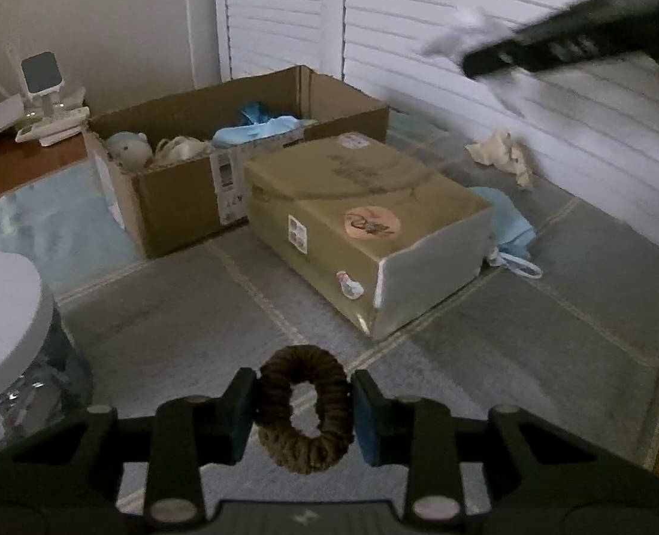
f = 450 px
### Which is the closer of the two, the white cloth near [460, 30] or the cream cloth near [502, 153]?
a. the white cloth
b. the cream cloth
a.

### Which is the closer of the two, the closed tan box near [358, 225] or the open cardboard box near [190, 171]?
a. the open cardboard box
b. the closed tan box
b.

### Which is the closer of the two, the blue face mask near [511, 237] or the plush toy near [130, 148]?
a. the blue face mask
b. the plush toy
a.

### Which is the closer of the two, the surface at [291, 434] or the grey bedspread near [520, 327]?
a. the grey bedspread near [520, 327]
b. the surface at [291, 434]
b.

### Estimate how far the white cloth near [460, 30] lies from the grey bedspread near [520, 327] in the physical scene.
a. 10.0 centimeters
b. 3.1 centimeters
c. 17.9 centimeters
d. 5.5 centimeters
c.

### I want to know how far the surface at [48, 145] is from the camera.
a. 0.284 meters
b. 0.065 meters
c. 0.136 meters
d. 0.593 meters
d.

